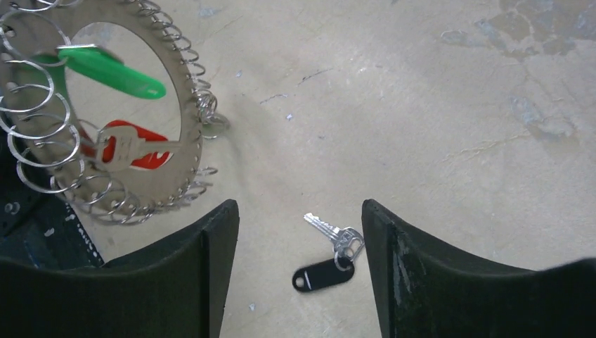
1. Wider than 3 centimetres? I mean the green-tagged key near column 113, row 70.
no
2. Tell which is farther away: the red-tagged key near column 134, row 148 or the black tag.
the black tag
